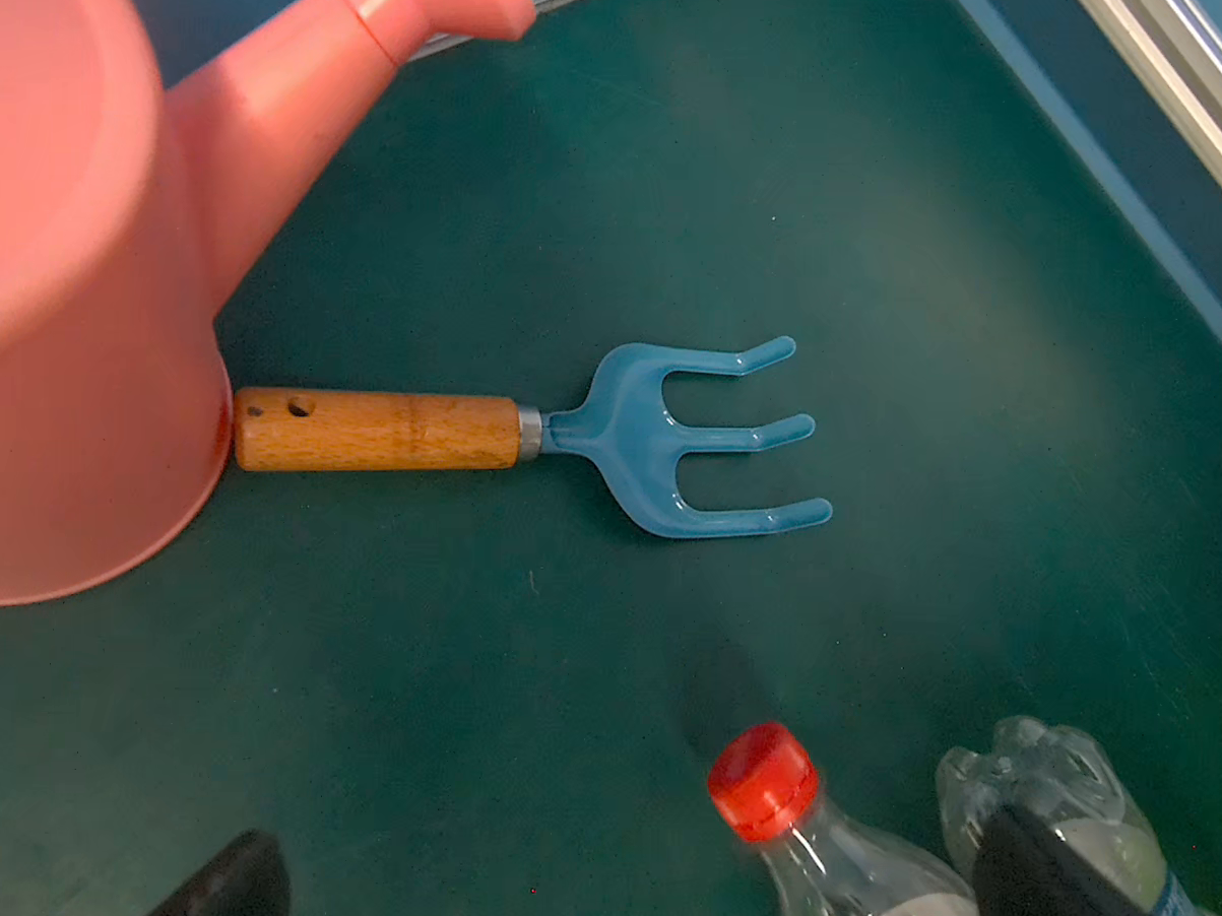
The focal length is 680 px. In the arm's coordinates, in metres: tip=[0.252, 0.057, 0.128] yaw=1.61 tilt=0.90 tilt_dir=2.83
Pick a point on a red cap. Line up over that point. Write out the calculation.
Red cap: pixel (766, 773)
Going straight down, the gripper lands at: (449, 788)
Offset right in the picture ≈ 0.079 m
Offset up in the picture ≈ 0.003 m
Picture right, in the arm's axes = (cos(yaw), sin(yaw)) = (cos(1.61), sin(1.61)) = (-0.039, 0.999)
Picture up, in the arm's axes = (-sin(yaw), cos(yaw)) = (-0.999, -0.039)
Move = offset right · picture right + offset up · picture up = 0.079 · (-0.039, 0.999) + 0.003 · (-0.999, -0.039) = (-0.006, 0.079) m
New position = tip + move = (0.252, 0.057) + (-0.006, 0.079) = (0.246, 0.136) m
Length of the move = √((-0.006)² + 0.079²) = 0.079 m
Lined up before the move (within 0.02 m)? 0.079 ≥ 0.02, so no
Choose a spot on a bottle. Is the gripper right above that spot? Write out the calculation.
Bottle: pixel (881, 913)
Going straight down, the gripper lands at: (449, 788)
Offset right in the picture ≈ 0.110 m
Offset up in the picture ≈ -0.030 m
Picture right, in the arm's axes = (cos(yaw), sin(yaw)) = (cos(1.61), sin(1.61)) = (-0.039, 0.999)
Picture up, in the arm's axes = (-sin(yaw), cos(yaw)) = (-0.999, -0.039)
Move = offset right · picture right + offset up · picture up = 0.110 · (-0.039, 0.999) + (-0.030) · (-0.999, -0.039) = (0.026, 0.111) m
New position = tip + move = (0.252, 0.057) + (0.026, 0.111) = (0.278, 0.168) m
Length of the move = √(0.026² + 0.111²) = 0.114 m
Lined up (within 0.02 m)? 0.114 ≥ 0.02, so no
